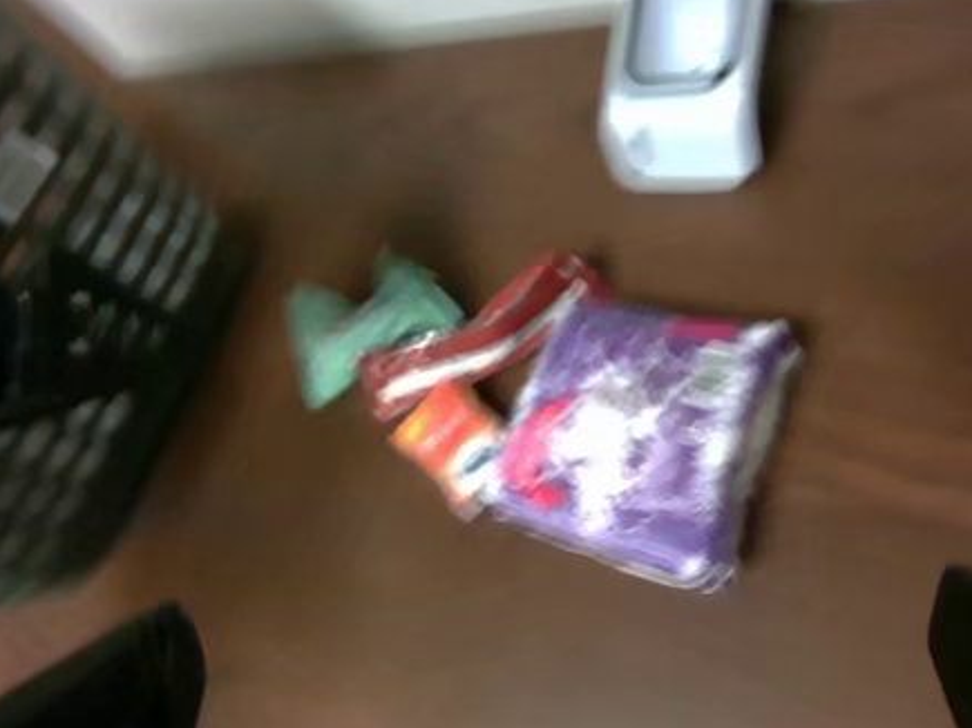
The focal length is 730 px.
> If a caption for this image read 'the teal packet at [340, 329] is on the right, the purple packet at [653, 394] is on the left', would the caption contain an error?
yes
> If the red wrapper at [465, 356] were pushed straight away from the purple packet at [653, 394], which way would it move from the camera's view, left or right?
left
